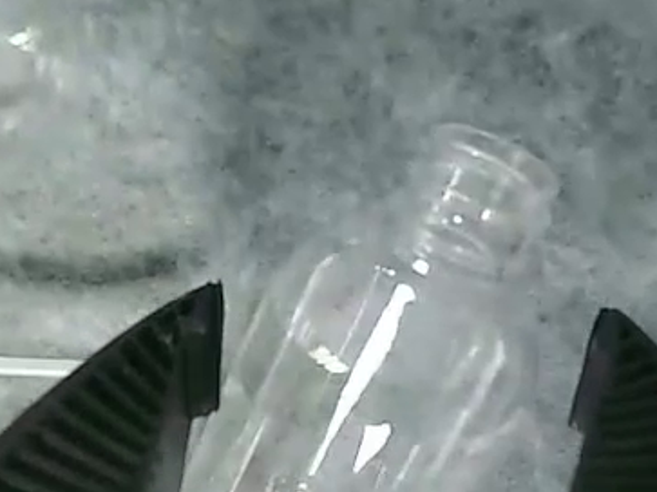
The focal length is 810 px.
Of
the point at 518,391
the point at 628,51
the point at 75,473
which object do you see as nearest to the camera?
the point at 75,473

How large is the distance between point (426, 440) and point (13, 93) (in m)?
0.092

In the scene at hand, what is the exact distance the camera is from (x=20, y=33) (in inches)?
4.96

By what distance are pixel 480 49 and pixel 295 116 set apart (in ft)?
0.100

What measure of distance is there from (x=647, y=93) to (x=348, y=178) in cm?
4.8

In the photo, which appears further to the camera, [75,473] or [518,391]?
[518,391]

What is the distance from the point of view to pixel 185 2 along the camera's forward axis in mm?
122

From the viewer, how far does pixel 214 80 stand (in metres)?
0.127

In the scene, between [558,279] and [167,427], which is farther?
[558,279]

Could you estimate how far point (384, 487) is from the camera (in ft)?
0.491

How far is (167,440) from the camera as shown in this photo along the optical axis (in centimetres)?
10.4

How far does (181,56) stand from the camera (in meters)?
0.126

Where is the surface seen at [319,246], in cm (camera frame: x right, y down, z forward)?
(-0.2, 0.0, 13.9)

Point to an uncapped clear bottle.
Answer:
(377,413)

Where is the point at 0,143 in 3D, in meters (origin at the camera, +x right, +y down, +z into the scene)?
(-0.054, -0.017, 0.133)

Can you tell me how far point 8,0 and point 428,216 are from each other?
2.96 inches

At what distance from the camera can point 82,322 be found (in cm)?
14.5

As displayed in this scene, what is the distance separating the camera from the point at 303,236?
0.453 ft
